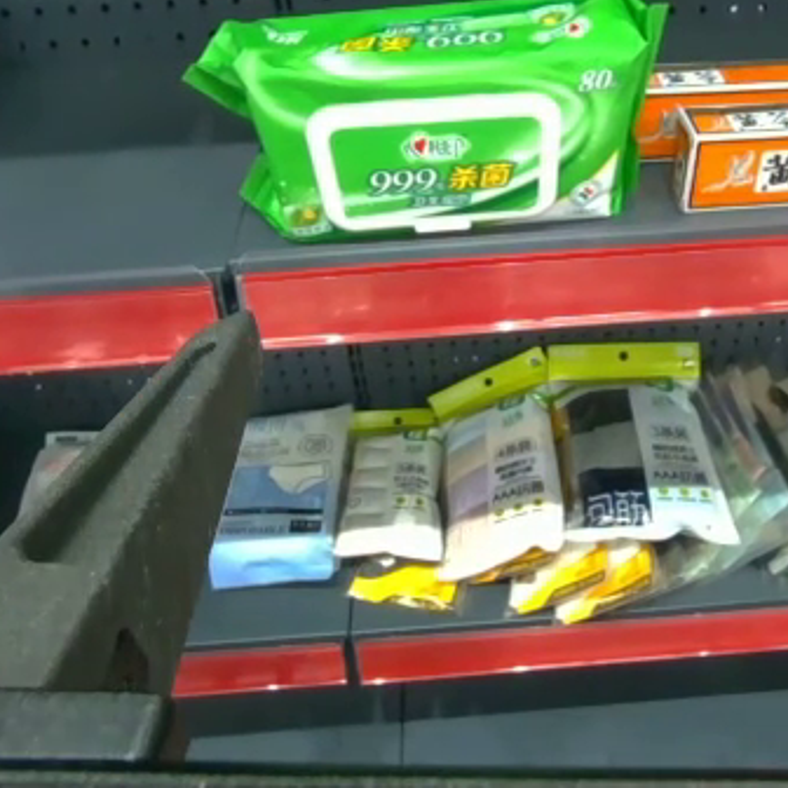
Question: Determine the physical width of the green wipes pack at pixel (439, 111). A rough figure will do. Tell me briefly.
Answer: My estimate is 104 millimeters.

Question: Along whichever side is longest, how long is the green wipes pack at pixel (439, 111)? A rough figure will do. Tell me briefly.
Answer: It comes to about 174 millimeters.

